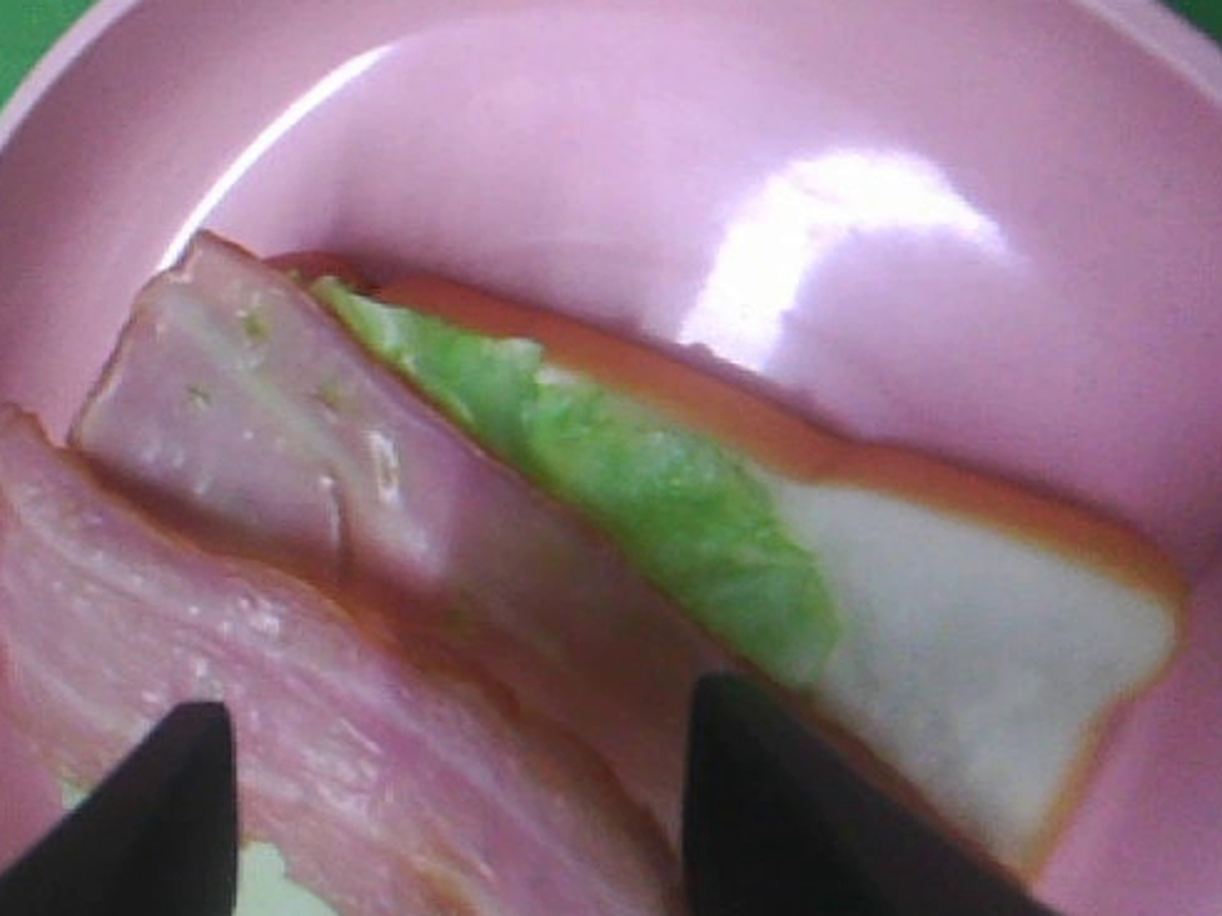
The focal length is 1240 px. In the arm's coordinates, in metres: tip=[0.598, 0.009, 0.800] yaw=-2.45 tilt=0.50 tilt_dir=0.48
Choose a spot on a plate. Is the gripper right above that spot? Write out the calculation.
Plate: at (897, 160)
Going straight down, the gripper lands at: (537, 686)
Offset right in the picture: about 0.029 m
Offset up in the picture: about 0.058 m
Picture right, in the arm's axes = (cos(yaw), sin(yaw)) = (cos(-2.45), sin(-2.45)) = (-0.770, -0.638)
Picture up, in the arm's axes = (-sin(yaw), cos(yaw)) = (0.638, -0.770)
Move = offset right * picture right + offset up * picture up = 0.029 * (-0.770, -0.638) + 0.058 * (0.638, -0.770) = (0.015, -0.063) m
New position = tip + move = (0.598, 0.009) + (0.015, -0.063) = (0.613, -0.054) m
Distance to move = sqrt(0.015^2 + (-0.063)^2) = 0.065 m
Lined up (within 0.02 m)? 0.065 >= 0.02, so no
